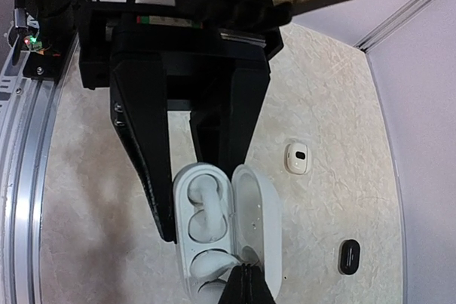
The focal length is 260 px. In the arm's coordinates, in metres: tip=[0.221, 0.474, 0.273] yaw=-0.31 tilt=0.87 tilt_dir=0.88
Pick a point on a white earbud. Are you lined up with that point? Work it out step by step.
White earbud: at (208, 228)
Where the gripper would land if lowered straight down: (168, 247)
Error right in the picture ≈ -0.014 m, after correcting for the viewing angle (in raw pixels, the point is right of the landing spot)
Error up in the picture ≈ 0.020 m
Picture right, in the arm's axes = (cos(yaw), sin(yaw)) = (cos(-0.31), sin(-0.31)) = (0.952, -0.305)
Picture up, in the arm's axes = (-sin(yaw), cos(yaw)) = (0.305, 0.952)
Move = error right × picture right + error up × picture up = -0.014 × (0.952, -0.305) + 0.020 × (0.305, 0.952) = (-0.007, 0.023) m
Target = tip + move = (0.221, 0.474) + (-0.007, 0.023) = (0.214, 0.497) m
Distance to move = √((-0.007)² + 0.023²) = 0.024 m
Lined up (within 0.02 m)? 0.024 ≥ 0.02, so no
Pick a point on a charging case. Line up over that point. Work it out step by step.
Charging case: at (250, 201)
Where the gripper would land if lowered straight down: (168, 247)
Error right in the picture ≈ 0.001 m
Error up in the picture ≈ 0.031 m
Picture right, in the arm's axes = (cos(yaw), sin(yaw)) = (cos(-0.31), sin(-0.31)) = (0.952, -0.305)
Picture up, in the arm's axes = (-sin(yaw), cos(yaw)) = (0.305, 0.952)
Move = error right × picture right + error up × picture up = 0.001 × (0.952, -0.305) + 0.031 × (0.305, 0.952) = (0.010, 0.029) m
Target = tip + move = (0.221, 0.474) + (0.010, 0.029) = (0.231, 0.503) m
Distance to move = √(0.010² + 0.029²) = 0.031 m
Lined up to begin with (within 0.02 m)? 0.031 ≥ 0.02, so no
